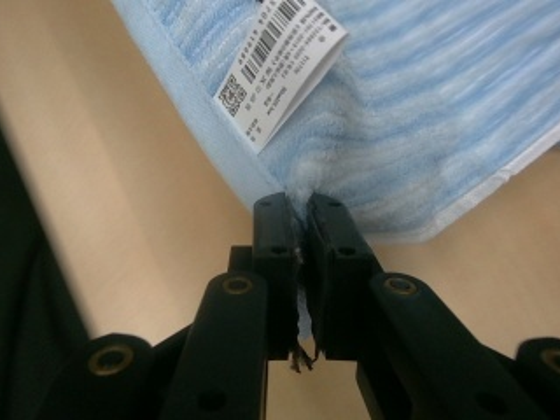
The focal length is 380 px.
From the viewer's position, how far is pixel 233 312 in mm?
65

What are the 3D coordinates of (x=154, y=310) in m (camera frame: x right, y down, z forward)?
(-0.065, 0.052, 0.193)

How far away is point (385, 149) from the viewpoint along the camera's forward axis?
188 millimetres

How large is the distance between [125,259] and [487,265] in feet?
0.65

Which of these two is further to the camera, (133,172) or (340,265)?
(133,172)

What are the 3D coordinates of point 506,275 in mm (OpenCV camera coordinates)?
(127, 37, 220)

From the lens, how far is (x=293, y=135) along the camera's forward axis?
15.5 centimetres

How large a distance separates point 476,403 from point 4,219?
0.785 feet

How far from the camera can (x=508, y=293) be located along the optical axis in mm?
218

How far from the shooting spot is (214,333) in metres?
0.06

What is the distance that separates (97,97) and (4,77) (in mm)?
54

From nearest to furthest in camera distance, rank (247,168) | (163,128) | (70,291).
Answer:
(247,168) < (70,291) < (163,128)

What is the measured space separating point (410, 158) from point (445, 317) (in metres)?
0.14

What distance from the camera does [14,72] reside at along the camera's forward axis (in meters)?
0.21

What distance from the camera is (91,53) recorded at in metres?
0.22

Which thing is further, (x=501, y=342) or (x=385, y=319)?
(x=501, y=342)

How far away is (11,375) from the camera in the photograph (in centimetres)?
19.4

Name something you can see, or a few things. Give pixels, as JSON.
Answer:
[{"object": "white label", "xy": [282, 65]}]
